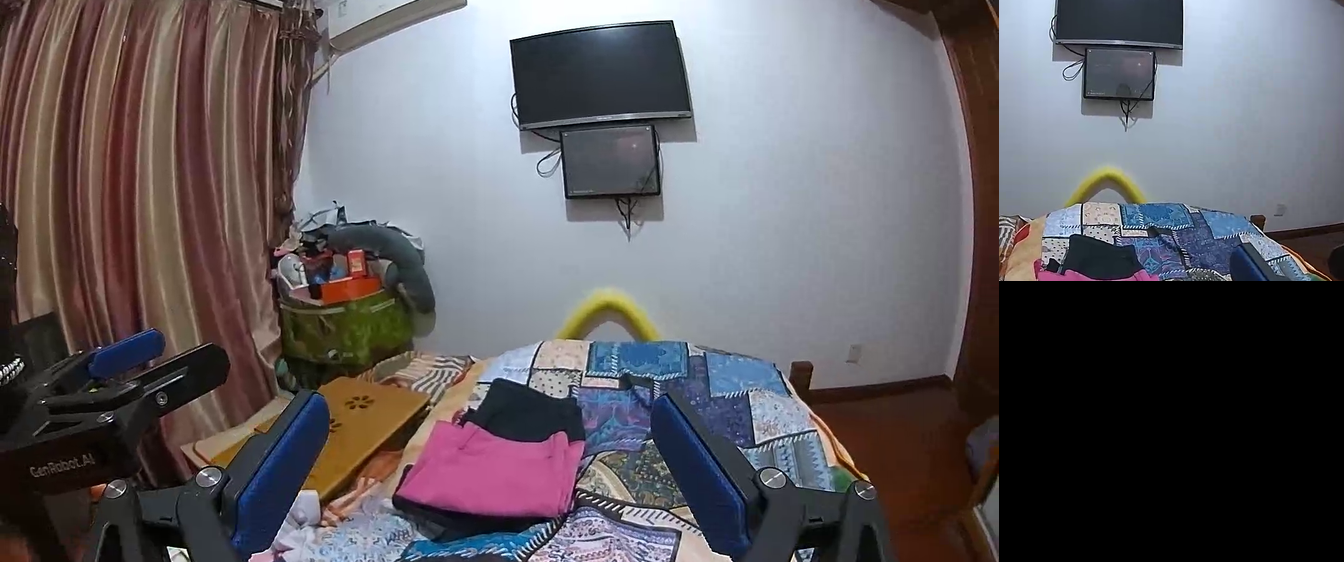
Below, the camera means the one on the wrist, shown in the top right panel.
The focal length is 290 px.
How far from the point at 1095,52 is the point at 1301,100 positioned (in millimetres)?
1471

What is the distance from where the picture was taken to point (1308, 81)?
6.412ft

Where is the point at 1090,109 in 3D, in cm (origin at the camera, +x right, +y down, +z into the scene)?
(-46.6, -18.7, 160.7)

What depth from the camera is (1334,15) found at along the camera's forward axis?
1964 millimetres

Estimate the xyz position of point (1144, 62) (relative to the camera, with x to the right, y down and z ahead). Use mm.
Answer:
(-143, -440, 1570)

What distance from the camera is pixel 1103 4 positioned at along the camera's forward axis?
1.471 m

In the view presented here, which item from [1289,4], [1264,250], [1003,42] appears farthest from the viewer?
[1289,4]

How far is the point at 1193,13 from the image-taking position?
1675 millimetres

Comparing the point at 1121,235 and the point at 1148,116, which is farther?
the point at 1148,116

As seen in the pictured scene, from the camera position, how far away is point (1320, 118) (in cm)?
202.9

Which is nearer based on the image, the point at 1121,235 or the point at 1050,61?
the point at 1121,235

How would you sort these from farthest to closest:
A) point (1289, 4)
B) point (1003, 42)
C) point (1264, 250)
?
1. point (1289, 4)
2. point (1003, 42)
3. point (1264, 250)

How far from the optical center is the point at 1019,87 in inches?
58.48

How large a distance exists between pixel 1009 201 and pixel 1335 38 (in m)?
2.732

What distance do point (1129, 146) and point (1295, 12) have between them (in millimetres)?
1580

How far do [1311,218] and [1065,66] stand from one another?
2197 mm

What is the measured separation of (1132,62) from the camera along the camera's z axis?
155.4 cm

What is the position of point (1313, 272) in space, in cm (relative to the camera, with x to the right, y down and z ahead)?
(42.1, 34.7, 67.1)

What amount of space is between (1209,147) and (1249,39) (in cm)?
77.9

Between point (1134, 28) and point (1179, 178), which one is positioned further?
point (1179, 178)

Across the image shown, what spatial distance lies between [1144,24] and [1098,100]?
0.521m

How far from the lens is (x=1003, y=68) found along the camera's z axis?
4.732 feet

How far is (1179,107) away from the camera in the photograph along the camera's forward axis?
1733 millimetres
